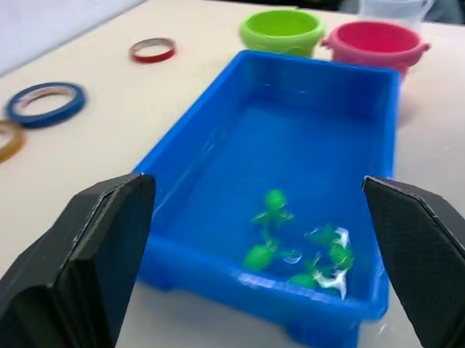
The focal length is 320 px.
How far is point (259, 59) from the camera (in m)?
0.396
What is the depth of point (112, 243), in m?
0.064
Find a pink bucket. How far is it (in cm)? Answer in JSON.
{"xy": [378, 38], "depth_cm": 45.3}
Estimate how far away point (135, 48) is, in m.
0.607
